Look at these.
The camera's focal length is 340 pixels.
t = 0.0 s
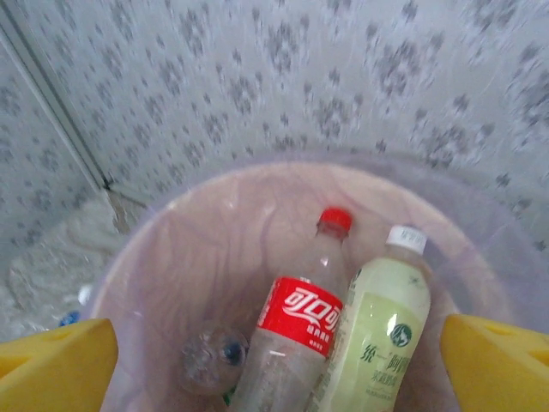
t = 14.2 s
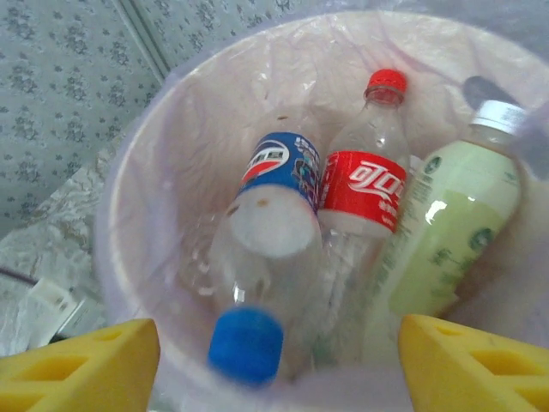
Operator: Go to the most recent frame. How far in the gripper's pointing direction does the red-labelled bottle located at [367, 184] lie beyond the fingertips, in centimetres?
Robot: 13.8 cm
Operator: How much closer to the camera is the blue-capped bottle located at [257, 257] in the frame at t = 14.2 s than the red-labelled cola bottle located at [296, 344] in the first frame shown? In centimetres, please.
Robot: 7.2 cm
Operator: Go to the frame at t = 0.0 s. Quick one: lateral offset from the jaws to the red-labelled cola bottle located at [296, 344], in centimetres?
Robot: Right 1.4 cm
